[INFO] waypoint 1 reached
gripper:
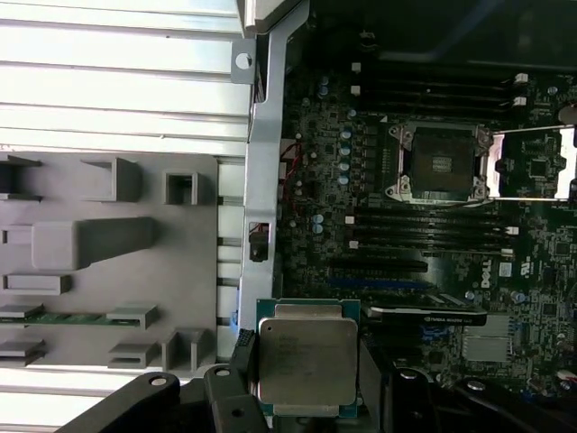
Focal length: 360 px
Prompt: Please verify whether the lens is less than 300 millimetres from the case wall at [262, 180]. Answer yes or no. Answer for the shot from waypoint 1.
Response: yes

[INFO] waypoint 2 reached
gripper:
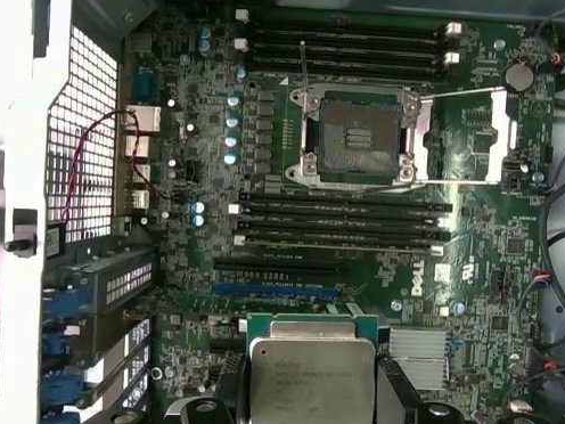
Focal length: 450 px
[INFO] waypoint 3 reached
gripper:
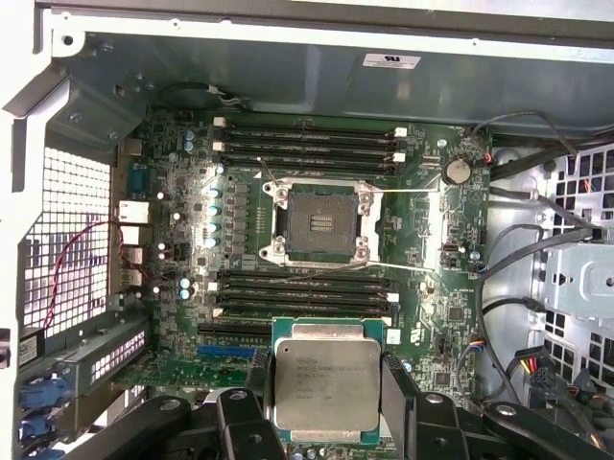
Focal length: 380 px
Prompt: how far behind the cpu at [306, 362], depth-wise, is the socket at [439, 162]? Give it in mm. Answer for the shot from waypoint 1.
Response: 174 millimetres

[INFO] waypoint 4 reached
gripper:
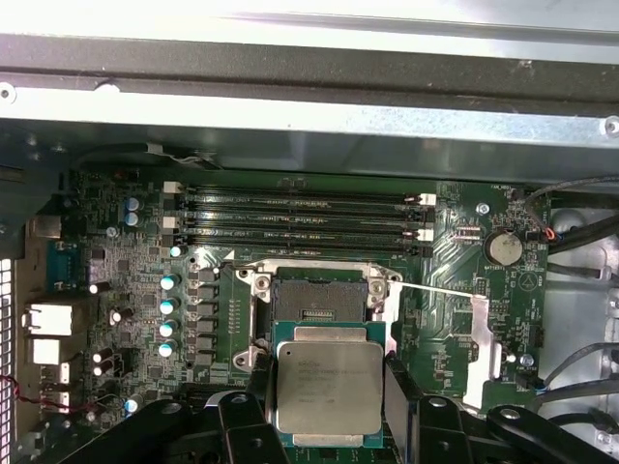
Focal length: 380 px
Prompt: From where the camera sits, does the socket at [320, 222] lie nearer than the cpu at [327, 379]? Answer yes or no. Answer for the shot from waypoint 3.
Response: no

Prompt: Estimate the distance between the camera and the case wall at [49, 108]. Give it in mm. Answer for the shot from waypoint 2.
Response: 180 millimetres

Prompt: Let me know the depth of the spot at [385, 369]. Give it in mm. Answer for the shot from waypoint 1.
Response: 120 millimetres

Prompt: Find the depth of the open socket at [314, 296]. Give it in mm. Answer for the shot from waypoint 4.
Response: 237 millimetres

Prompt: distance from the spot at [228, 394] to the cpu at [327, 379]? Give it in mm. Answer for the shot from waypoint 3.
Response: 56 millimetres

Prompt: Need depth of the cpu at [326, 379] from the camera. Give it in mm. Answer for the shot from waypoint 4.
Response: 150 millimetres

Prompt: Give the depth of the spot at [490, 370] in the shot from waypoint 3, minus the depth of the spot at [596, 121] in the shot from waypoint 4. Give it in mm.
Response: 258 millimetres

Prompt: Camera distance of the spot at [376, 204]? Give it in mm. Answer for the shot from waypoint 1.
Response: 332 millimetres

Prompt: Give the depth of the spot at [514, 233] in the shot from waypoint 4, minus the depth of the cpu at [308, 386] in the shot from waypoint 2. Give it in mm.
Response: 83 millimetres

